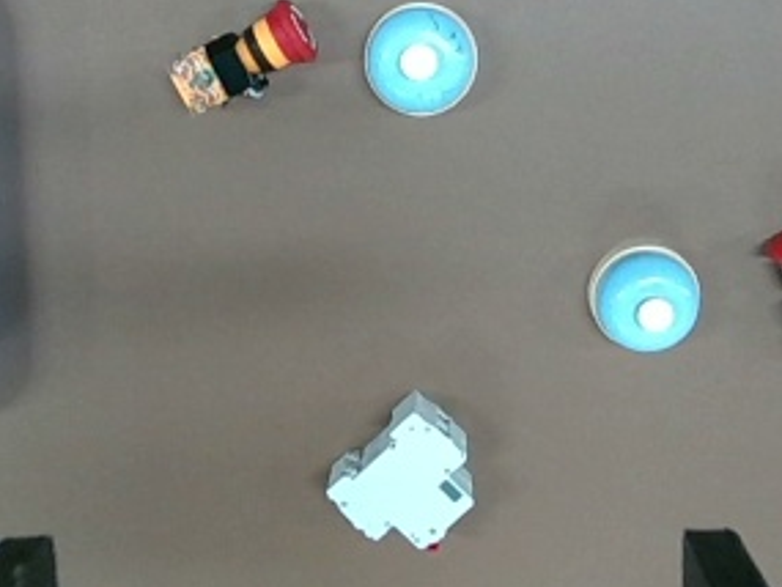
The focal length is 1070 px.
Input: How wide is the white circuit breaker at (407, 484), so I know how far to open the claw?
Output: About 3.3 in
